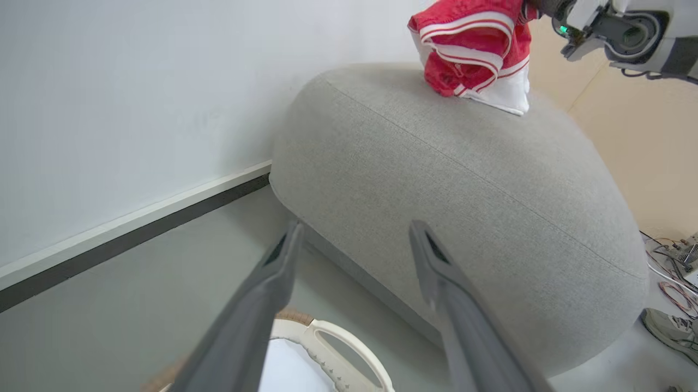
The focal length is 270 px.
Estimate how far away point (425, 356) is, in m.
0.489
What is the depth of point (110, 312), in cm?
36.2
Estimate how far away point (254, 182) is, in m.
0.615
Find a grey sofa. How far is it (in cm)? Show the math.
Pixel: (463, 179)
Endpoints: (314, 78), (625, 330)
Size in the image = √((625 − 314)² + (330 − 78)²) = 400 px
True size ≈ 52.8 cm
Distance = focal length × true size ÷ size in the image = 270 × 52.8 ÷ 400 = 35.6 cm
